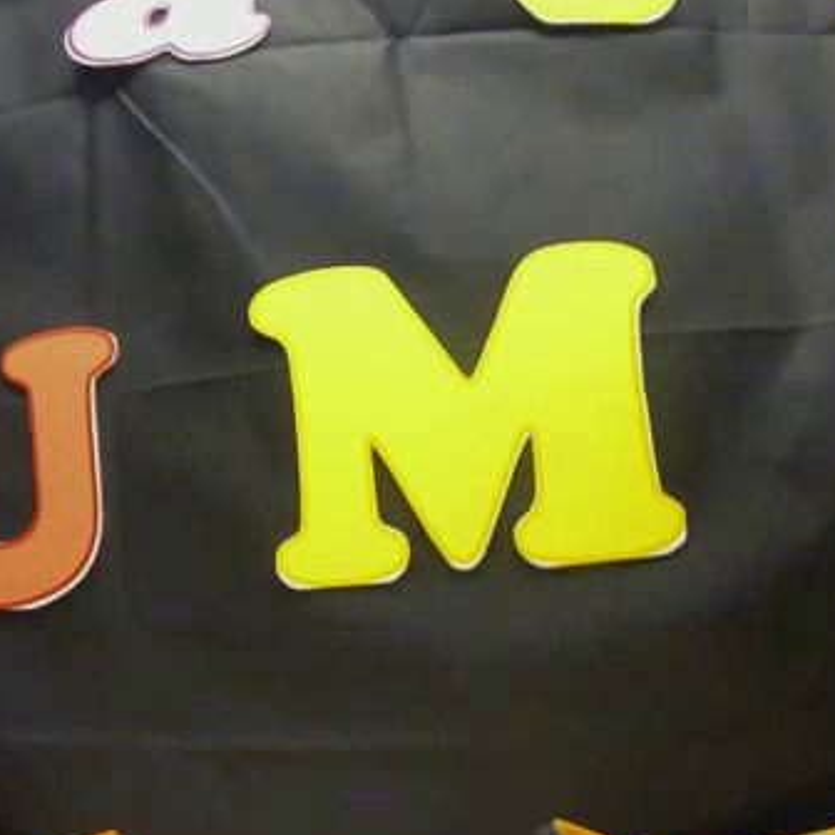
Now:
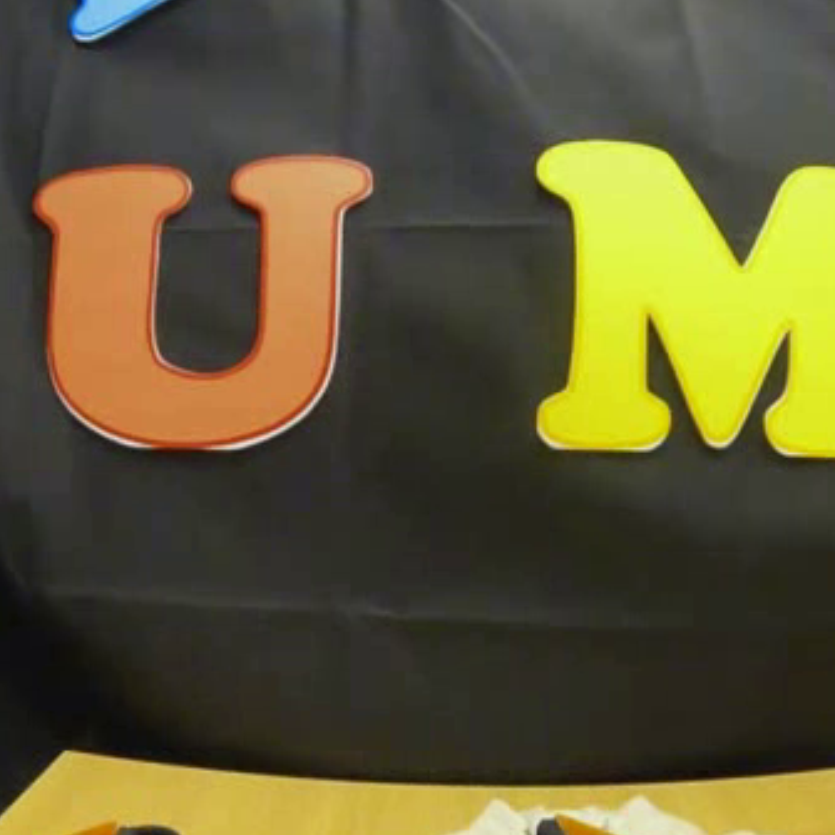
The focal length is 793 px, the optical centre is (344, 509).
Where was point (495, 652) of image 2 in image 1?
[283, 775]
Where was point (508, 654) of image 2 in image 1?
[295, 777]
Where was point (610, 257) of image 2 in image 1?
[327, 393]
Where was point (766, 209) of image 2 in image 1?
[496, 308]
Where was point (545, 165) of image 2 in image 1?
[257, 309]
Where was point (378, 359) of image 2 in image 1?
[143, 515]
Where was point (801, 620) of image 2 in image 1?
[599, 724]
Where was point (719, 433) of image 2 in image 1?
[464, 555]
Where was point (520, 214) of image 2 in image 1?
[244, 362]
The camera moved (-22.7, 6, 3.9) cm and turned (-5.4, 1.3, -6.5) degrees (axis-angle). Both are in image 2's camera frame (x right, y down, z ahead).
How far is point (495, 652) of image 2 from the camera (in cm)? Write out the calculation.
Match in image 1: (283, 775)
Lens distortion: too large to triangulate
Depth by eye ≈ 66.0 cm
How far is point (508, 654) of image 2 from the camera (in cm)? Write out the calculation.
Match in image 1: (295, 777)
Lens distortion: too large to triangulate
Depth by eye ≈ 65.9 cm
